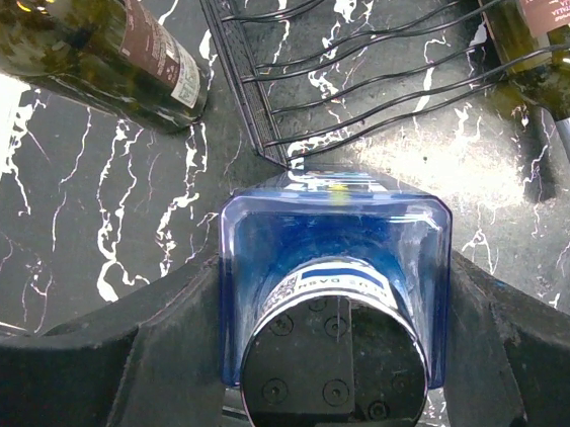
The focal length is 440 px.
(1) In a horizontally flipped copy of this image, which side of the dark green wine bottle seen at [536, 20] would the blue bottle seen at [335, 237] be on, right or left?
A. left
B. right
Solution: B. right
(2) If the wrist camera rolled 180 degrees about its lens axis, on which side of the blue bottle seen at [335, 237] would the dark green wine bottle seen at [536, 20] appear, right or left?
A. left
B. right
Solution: A. left
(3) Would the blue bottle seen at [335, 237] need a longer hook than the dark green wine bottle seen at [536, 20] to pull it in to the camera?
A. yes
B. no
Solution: B. no
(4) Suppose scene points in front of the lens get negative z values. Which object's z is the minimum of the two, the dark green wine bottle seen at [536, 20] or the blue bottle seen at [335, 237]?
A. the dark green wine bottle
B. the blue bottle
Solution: A. the dark green wine bottle
